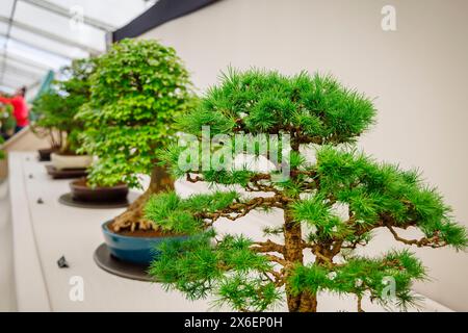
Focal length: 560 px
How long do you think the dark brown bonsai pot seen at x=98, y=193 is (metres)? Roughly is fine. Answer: 0.3 m
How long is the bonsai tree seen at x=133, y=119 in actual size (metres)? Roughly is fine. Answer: 0.8 m
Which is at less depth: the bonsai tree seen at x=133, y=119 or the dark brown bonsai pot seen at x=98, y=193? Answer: the bonsai tree
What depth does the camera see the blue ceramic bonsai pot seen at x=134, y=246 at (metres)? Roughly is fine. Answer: 2.2 m
